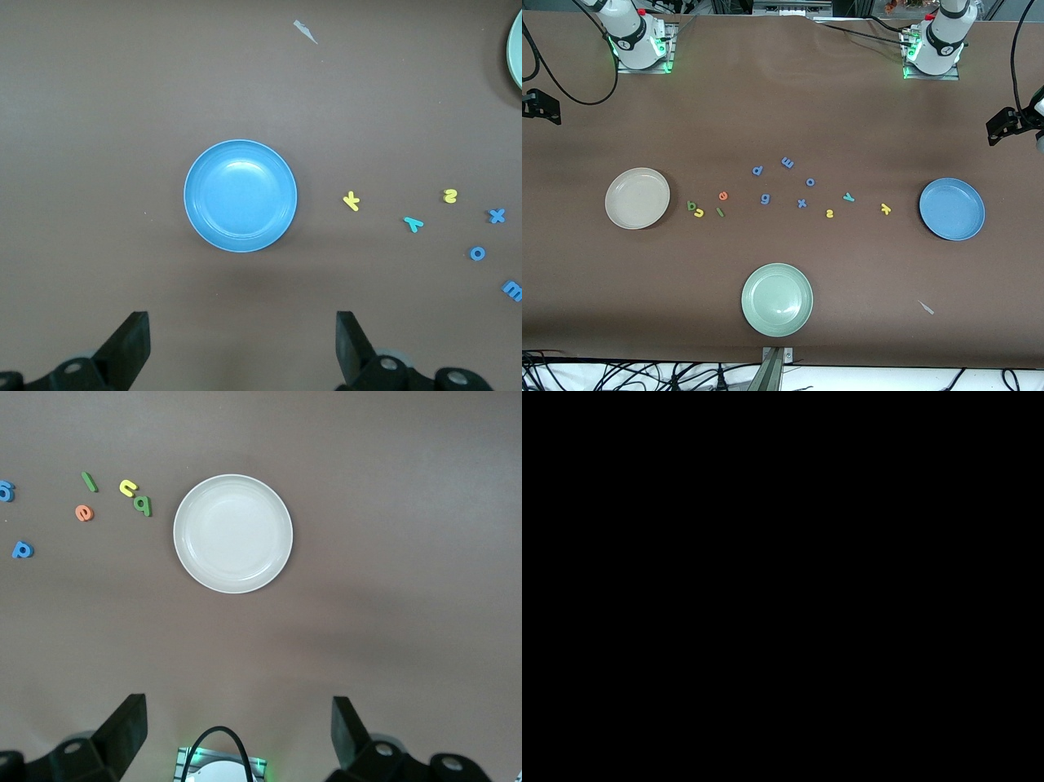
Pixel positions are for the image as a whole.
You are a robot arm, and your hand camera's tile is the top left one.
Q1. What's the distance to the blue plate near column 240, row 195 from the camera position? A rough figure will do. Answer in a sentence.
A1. The range from the camera to the blue plate near column 240, row 195 is 57 cm.

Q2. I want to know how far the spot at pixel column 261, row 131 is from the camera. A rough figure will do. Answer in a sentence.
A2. From the lens, the spot at pixel column 261, row 131 is about 56 cm away.

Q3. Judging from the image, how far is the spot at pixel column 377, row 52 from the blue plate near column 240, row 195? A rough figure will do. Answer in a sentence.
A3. The estimated distance from the blue plate near column 240, row 195 to the spot at pixel column 377, row 52 is 34 cm.

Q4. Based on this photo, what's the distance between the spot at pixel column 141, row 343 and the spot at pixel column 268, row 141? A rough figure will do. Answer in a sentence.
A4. The distance of the spot at pixel column 141, row 343 from the spot at pixel column 268, row 141 is about 46 cm.

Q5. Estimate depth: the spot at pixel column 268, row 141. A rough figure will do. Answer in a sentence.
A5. The picture puts the spot at pixel column 268, row 141 at a depth of 56 cm.

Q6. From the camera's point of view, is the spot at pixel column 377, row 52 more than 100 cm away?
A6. No

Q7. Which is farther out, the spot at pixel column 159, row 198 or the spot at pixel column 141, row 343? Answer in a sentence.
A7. In this photo, of the spot at pixel column 159, row 198 and the spot at pixel column 141, row 343, the more distant one is the spot at pixel column 159, row 198.

